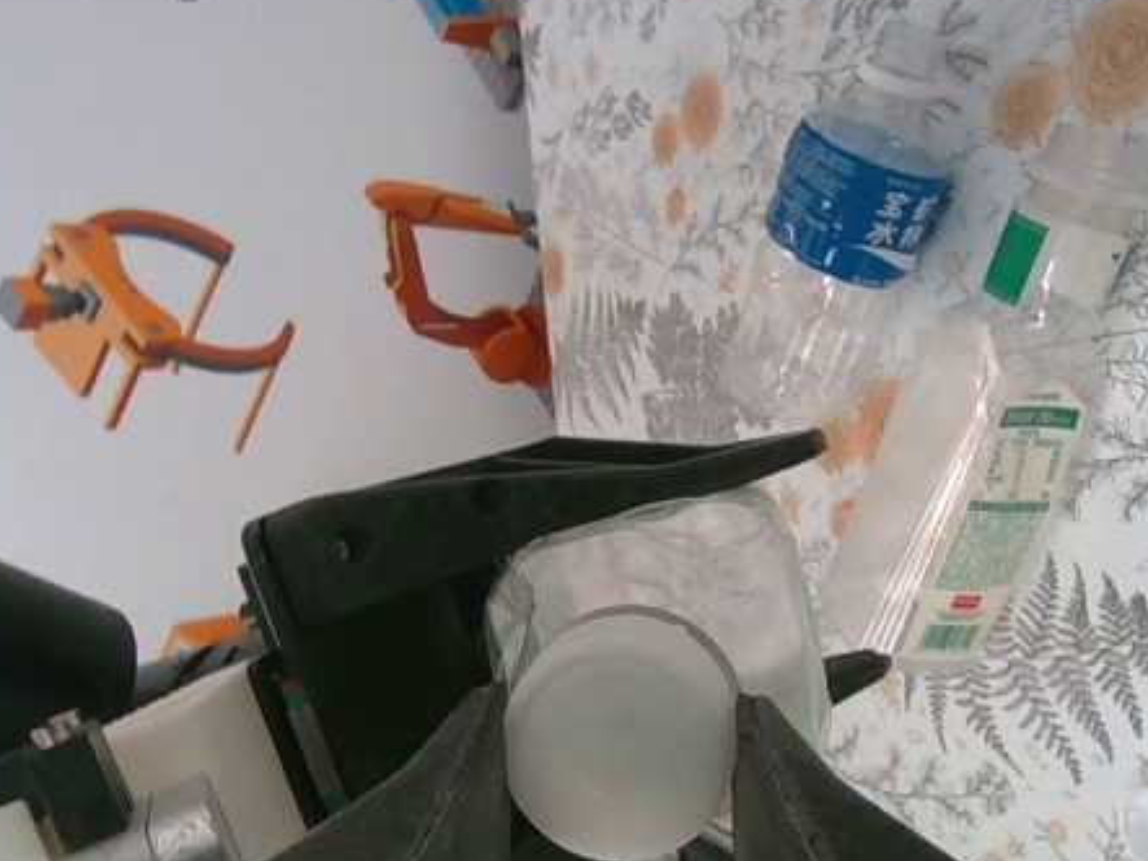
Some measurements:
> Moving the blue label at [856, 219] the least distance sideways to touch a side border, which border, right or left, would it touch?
right
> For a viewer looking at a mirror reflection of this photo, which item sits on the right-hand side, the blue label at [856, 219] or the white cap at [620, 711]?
the white cap
